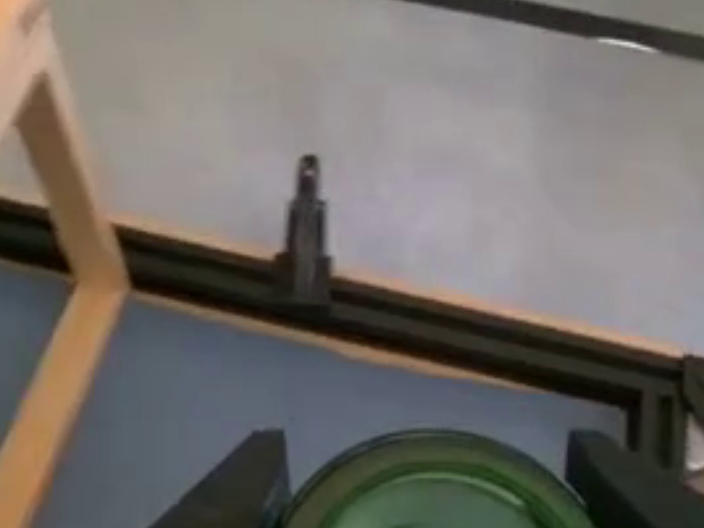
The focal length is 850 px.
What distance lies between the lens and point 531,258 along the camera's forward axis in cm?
145.9

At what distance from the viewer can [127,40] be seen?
1.67m

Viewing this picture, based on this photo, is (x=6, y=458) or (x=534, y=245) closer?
(x=6, y=458)

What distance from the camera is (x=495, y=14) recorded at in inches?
70.26

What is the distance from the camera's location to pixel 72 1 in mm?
1717

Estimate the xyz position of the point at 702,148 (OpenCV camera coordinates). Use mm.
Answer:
(653, -213, 1626)

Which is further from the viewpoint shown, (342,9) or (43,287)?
(342,9)

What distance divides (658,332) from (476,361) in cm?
112.1

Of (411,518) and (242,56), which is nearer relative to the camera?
(411,518)

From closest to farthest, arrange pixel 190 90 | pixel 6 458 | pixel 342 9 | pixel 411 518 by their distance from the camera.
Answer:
pixel 411 518
pixel 6 458
pixel 190 90
pixel 342 9

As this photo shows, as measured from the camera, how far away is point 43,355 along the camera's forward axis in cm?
36.1

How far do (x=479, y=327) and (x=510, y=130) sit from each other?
129.9 cm

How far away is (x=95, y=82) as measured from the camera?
1.60m

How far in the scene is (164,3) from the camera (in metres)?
1.73

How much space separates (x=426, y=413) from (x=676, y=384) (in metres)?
0.10

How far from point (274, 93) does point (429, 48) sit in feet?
1.07

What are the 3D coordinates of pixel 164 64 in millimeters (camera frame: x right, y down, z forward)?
(-352, -371, 1642)

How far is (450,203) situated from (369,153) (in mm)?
175

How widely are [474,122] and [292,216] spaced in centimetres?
128.5

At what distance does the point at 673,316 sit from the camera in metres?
1.42

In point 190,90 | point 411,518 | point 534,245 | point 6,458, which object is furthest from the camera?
point 190,90

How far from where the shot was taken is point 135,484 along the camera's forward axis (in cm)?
33.3

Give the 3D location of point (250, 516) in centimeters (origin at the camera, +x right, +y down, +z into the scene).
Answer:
(-1.0, 2.4, 7.9)
